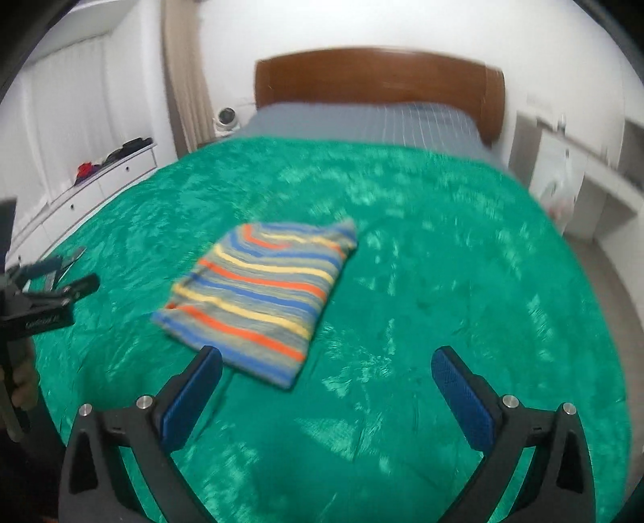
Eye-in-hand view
**Question:** From where this photo was taken, how far away is the point at x=380, y=351? Reply in plain English.
**Answer:** 0.240 metres.

**Question:** Which is the more distant of the point at x=420, y=94 and the point at x=339, y=188? Reply in plain English.
**Answer:** I think the point at x=420, y=94.

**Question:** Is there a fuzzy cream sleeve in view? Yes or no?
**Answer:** no

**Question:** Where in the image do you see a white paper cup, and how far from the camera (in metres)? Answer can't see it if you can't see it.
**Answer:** can't see it

**Question:** Estimate the distance between the camera and the blanket at x=443, y=282. Reply in plain English. Answer can't see it if you can't see it.
**Answer:** Close to 0.306 metres.

